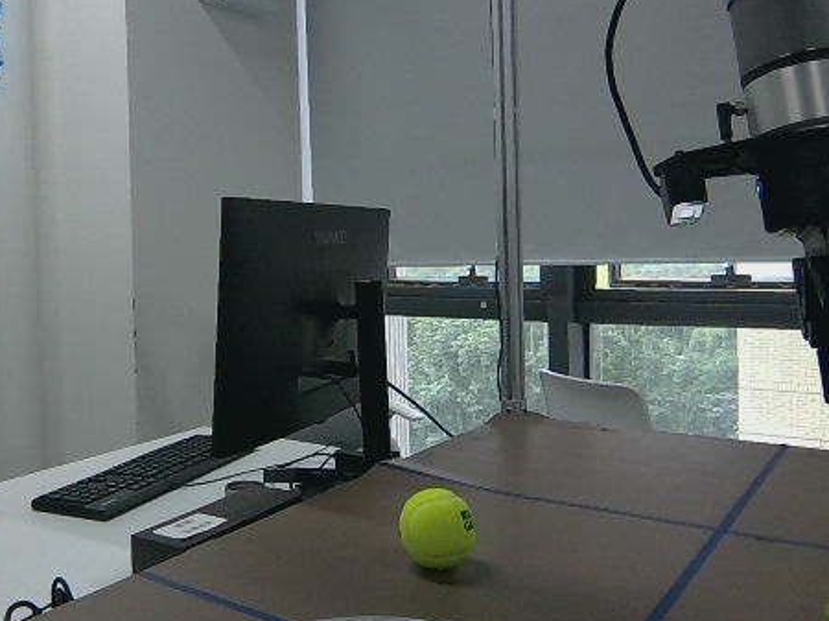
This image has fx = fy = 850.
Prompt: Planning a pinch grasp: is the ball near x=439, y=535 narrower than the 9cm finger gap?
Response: yep

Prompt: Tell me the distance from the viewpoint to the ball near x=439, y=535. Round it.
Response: 73cm

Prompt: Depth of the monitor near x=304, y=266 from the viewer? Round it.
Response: 119cm

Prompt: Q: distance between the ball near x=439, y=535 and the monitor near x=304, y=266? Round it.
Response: 53cm

